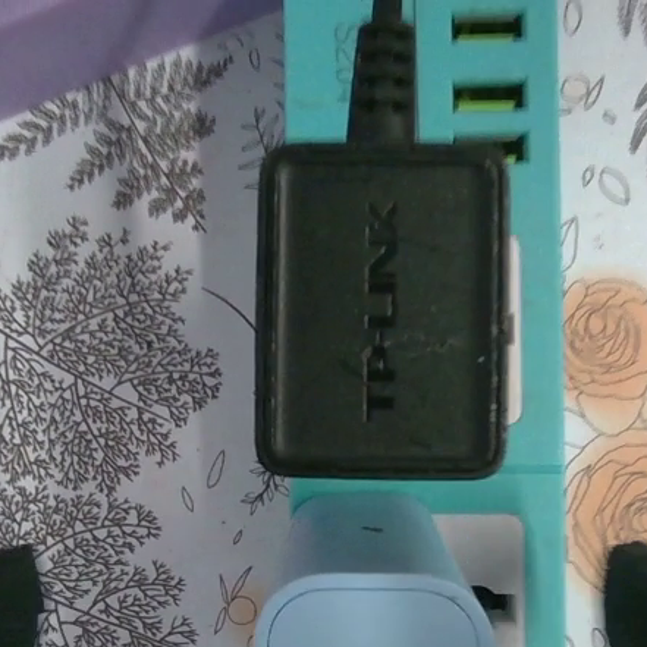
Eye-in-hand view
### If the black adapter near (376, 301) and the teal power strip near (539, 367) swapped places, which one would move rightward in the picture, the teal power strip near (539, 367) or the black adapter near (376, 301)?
the black adapter

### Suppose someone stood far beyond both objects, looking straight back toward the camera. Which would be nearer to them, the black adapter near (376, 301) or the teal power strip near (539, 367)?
the teal power strip

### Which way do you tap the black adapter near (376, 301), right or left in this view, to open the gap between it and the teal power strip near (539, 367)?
left

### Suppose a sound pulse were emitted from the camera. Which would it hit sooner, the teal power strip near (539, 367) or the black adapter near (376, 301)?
the black adapter

